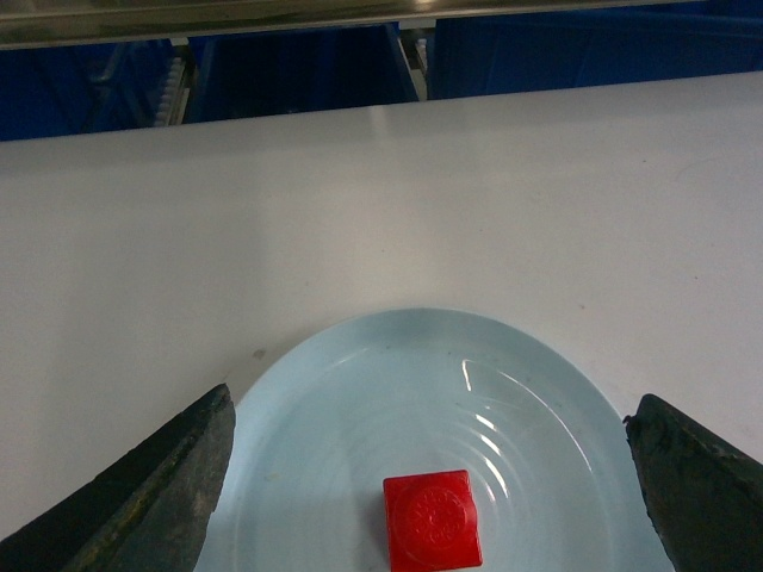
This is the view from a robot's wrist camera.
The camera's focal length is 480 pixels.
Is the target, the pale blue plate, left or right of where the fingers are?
left
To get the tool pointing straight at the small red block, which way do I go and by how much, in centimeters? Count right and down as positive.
+0.5, +6.6
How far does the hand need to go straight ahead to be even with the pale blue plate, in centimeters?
6.1
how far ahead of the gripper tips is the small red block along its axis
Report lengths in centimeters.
1.8
